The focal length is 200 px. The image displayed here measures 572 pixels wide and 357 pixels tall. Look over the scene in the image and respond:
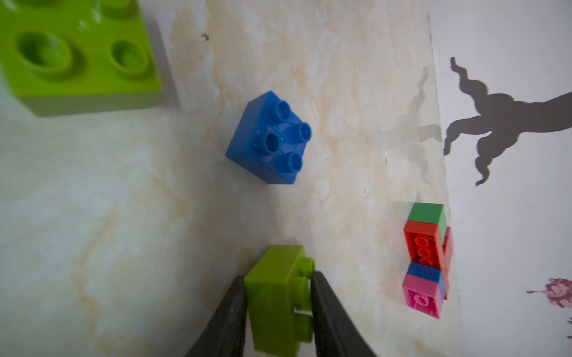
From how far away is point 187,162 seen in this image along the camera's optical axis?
0.283ft

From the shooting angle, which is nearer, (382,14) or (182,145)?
(182,145)

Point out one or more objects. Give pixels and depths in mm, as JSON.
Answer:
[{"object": "lime brick", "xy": [278, 294], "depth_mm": 80}, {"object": "blue brick", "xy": [269, 139], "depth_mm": 90}]

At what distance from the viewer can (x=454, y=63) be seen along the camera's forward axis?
0.402 m

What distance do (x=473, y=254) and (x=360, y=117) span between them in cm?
52.4

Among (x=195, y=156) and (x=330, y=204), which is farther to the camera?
(x=330, y=204)

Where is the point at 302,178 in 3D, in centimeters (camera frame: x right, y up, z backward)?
(1.6, -0.4, -13.3)

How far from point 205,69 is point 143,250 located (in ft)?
0.250

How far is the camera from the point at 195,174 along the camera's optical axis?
0.088m

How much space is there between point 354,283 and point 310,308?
103 millimetres

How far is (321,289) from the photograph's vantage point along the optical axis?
79 mm

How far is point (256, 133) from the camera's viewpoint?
0.287 feet

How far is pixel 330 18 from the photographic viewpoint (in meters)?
0.162

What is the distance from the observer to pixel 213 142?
0.310 ft

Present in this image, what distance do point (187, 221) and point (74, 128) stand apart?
47 mm

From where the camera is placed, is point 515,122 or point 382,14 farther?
point 515,122

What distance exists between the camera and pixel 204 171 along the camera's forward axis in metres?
0.091

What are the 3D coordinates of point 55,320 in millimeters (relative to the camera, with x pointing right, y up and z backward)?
(-67, -42, -60)
